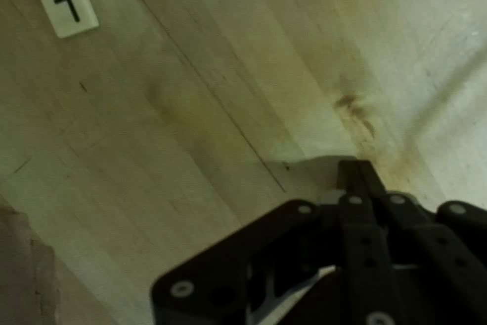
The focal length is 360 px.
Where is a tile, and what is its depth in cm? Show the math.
Pixel: (66, 2)
Edges: (49, 18), (90, 1)
Size in pixels = √((90 - 49)² + (18 - 1)²) = 44 px
Actual size ≈ 1.9 cm
Distance from the camera = focal length · actual size / size in pixels = 360 · 1.9 / 44 = 15.5 cm
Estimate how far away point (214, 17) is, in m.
0.16
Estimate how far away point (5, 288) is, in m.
0.20
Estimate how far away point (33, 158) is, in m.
0.18
